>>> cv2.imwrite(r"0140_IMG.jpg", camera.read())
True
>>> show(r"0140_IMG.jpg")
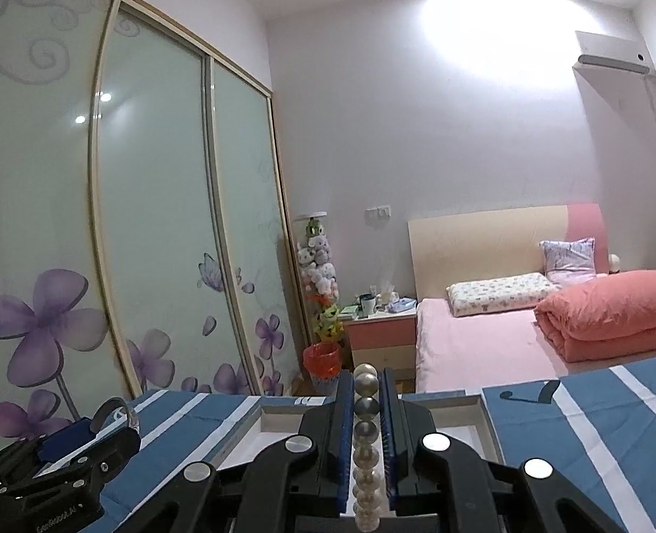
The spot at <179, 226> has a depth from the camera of 1.40 meters.
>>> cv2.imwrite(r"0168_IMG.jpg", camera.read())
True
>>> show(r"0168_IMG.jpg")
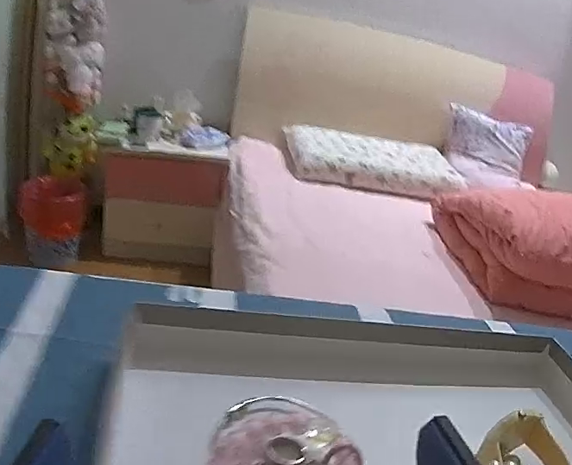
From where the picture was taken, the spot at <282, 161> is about 1.97 meters away.
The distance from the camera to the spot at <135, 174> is 1.89 meters.
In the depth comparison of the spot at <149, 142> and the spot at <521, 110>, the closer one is the spot at <149, 142>.
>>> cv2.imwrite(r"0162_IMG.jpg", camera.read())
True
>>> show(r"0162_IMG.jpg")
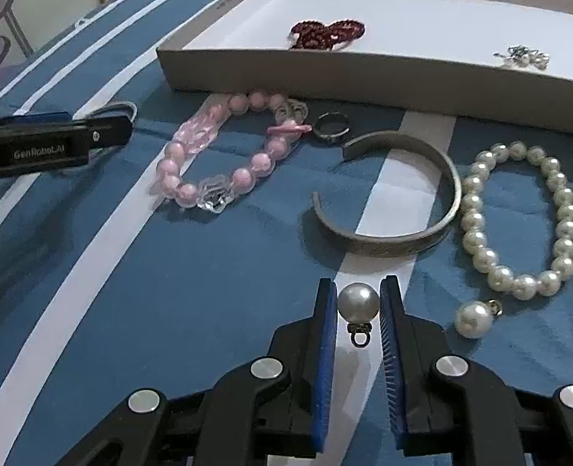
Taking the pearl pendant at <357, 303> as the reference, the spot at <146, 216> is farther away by 0.09 meters.
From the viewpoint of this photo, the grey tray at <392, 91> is 0.20 meters away.
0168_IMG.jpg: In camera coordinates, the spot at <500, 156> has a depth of 2.20 meters.
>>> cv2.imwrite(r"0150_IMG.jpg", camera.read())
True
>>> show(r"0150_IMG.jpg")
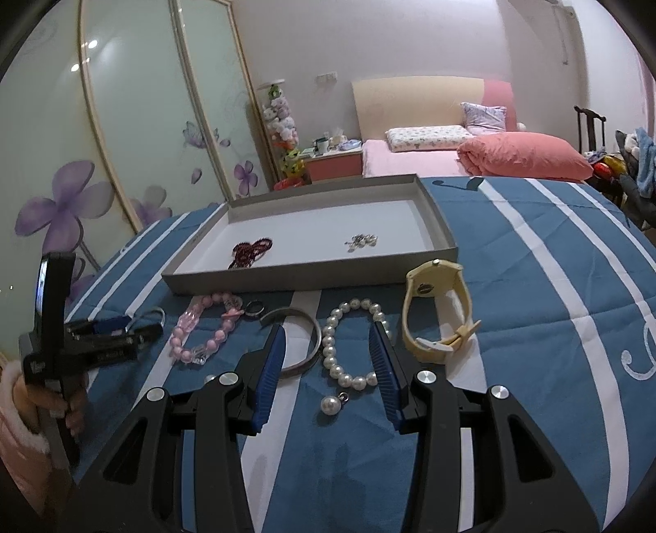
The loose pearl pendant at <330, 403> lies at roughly 0.14 meters from the camera.
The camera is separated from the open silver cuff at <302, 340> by 0.20 meters.
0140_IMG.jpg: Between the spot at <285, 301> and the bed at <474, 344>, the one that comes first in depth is the bed at <474, 344>.
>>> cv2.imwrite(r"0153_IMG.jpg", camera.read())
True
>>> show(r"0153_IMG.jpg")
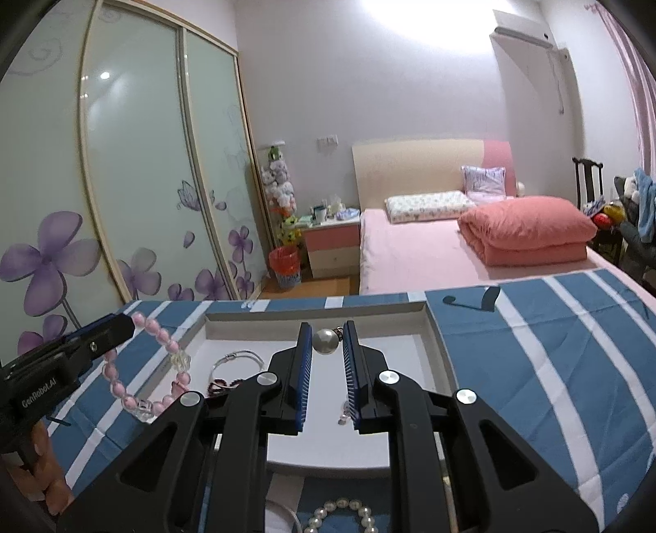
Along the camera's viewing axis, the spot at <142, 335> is 0.38 meters out.
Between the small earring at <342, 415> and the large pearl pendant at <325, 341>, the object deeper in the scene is the small earring.
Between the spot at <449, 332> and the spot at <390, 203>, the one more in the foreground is the spot at <449, 332>.
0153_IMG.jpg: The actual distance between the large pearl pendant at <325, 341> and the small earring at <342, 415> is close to 0.14 meters.
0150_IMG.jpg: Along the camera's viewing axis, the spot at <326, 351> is 0.18 meters out.
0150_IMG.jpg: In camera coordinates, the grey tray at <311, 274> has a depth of 0.23 meters.
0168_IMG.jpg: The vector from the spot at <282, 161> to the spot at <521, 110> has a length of 1.19 meters.
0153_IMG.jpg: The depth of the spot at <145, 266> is 0.96 meters.
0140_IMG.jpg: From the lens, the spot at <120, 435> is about 0.15 meters away.
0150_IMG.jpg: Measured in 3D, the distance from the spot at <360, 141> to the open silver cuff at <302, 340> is 2.07 meters.
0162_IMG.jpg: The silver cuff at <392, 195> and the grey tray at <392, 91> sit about 0.06 meters from each other.
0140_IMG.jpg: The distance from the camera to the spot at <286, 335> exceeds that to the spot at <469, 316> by 0.55 meters.
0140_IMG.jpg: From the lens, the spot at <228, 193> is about 1.79 meters away.
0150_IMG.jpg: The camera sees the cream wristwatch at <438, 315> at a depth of 0.19 meters.
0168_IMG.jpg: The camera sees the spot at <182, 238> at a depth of 2.00 meters.
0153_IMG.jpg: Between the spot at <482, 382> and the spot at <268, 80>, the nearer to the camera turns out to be the spot at <482, 382>.
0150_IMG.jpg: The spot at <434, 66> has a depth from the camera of 1.49 meters.
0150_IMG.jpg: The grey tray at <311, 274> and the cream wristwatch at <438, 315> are 0.12 meters apart.
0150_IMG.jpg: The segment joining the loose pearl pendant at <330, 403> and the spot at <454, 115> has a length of 2.31 meters.
